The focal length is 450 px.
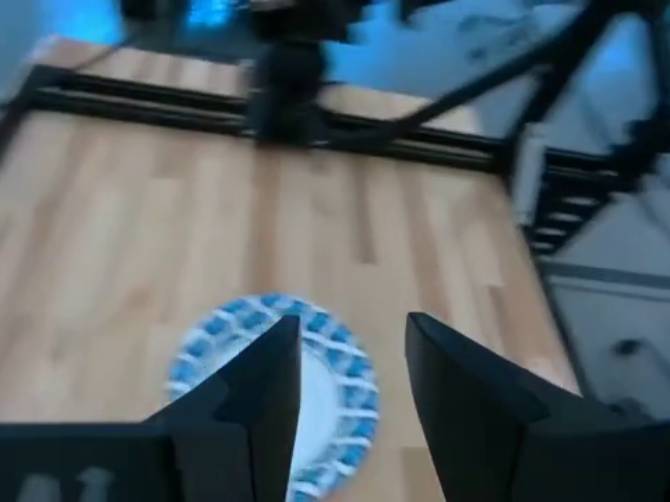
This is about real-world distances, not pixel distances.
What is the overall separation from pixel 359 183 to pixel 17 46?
2166mm

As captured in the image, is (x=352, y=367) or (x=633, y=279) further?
(x=633, y=279)

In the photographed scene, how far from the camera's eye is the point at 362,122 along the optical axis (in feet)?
2.417

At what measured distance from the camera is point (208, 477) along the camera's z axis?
0.041m

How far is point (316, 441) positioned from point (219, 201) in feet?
1.092

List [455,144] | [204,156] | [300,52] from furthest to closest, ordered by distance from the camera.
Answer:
[455,144], [204,156], [300,52]

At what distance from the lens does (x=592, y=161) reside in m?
0.823

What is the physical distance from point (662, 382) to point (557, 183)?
1326 mm

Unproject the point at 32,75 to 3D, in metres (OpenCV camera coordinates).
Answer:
(-0.438, -0.254, 0.627)

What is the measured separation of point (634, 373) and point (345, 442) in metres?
1.691

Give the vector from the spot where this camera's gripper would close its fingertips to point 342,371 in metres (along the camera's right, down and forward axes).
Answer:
(0.003, 0.096, 0.326)

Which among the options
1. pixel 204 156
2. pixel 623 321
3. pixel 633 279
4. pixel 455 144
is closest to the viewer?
pixel 204 156

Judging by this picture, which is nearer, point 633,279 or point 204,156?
point 204,156

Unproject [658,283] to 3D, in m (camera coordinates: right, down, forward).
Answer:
(1.384, 0.142, 2.001)

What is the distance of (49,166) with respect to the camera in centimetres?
56.1

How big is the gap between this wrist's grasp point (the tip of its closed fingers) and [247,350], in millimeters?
34

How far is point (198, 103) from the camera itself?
0.685 meters

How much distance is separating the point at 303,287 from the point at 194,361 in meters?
0.186

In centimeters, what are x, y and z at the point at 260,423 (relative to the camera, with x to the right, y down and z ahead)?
(-1.0, 2.4, 6.1)

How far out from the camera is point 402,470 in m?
0.435

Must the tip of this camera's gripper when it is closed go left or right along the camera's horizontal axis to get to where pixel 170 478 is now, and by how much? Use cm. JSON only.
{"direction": "left", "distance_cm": 1.7}

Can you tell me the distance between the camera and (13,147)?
56.6 centimetres

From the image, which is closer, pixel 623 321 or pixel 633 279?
pixel 623 321

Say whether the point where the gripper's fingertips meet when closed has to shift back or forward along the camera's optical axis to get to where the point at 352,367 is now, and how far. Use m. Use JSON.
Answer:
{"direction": "forward", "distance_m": 0.322}

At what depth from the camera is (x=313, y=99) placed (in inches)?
25.28

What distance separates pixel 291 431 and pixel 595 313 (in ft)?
6.602

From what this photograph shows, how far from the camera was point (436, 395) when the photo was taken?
87 millimetres
